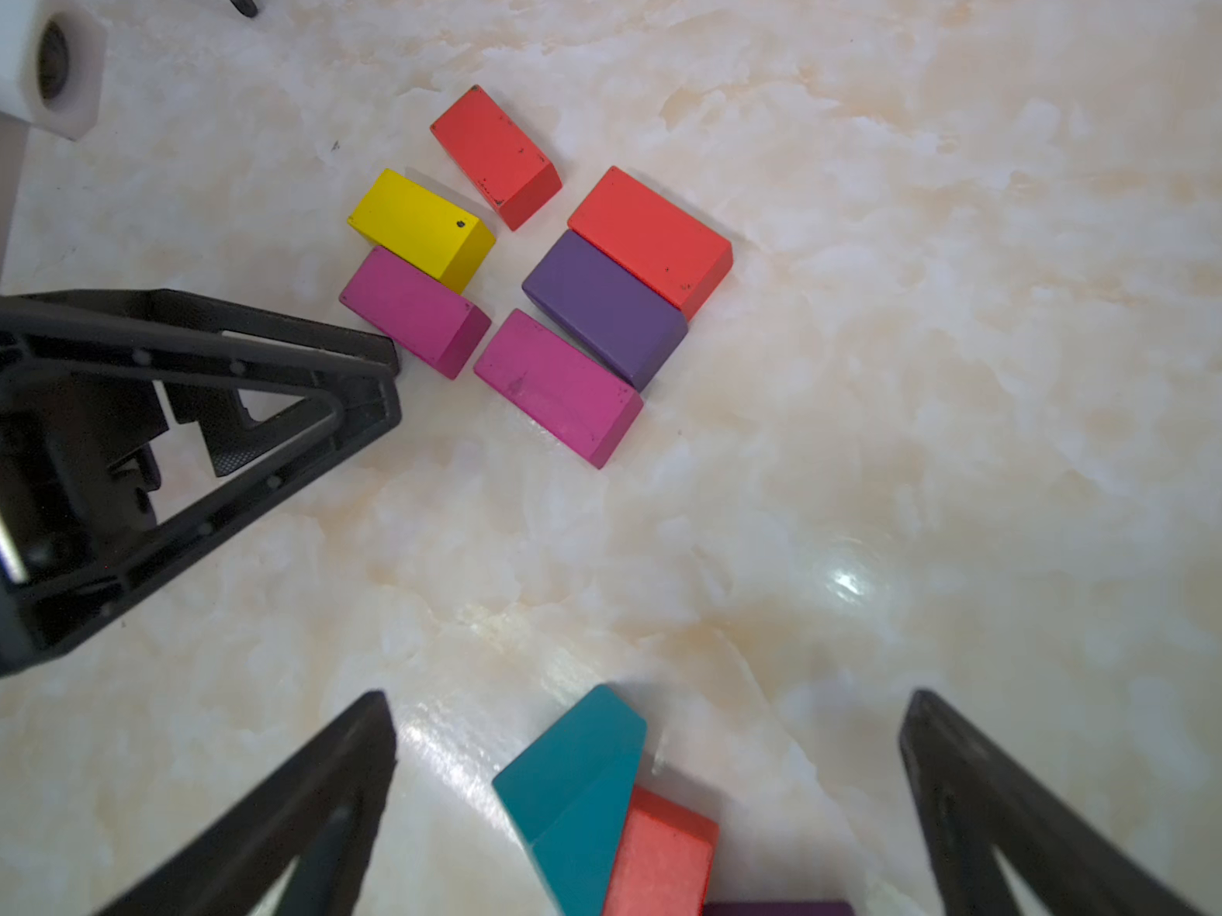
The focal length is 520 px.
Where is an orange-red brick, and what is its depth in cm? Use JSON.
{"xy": [660, 860], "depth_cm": 14.4}
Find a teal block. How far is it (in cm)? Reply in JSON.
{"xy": [575, 782], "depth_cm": 14.2}
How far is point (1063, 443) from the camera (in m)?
0.163
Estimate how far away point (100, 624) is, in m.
0.100
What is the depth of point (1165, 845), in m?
0.135
